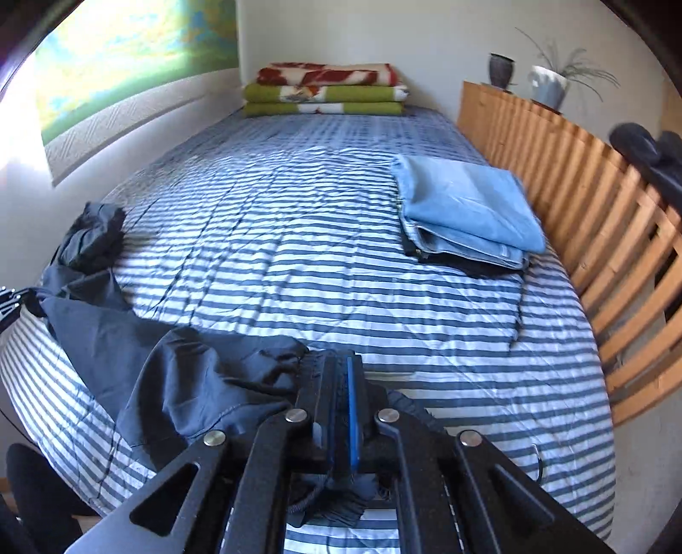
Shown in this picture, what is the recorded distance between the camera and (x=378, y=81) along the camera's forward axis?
96.0cm

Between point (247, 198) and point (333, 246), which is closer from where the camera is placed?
point (333, 246)

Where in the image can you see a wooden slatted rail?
(596,222)

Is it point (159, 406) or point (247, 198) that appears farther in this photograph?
point (247, 198)

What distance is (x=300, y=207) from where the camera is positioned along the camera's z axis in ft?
1.538

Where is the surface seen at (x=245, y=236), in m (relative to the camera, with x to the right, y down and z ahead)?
(-0.163, -0.101, 0.421)

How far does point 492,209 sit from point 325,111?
1.154 metres

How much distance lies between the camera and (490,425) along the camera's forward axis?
0.225 meters

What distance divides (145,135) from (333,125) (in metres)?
0.833

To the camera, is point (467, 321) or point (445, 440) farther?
point (467, 321)

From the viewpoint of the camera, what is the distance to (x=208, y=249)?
404mm

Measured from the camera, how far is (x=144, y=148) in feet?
2.502

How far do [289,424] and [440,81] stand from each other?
189.5 centimetres

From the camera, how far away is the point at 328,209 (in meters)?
0.462

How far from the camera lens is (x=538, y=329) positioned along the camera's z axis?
296 millimetres

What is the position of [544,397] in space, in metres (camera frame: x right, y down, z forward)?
(0.248, 0.125, 0.234)

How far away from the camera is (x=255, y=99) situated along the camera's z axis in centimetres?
107.5

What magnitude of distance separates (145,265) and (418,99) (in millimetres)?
1758
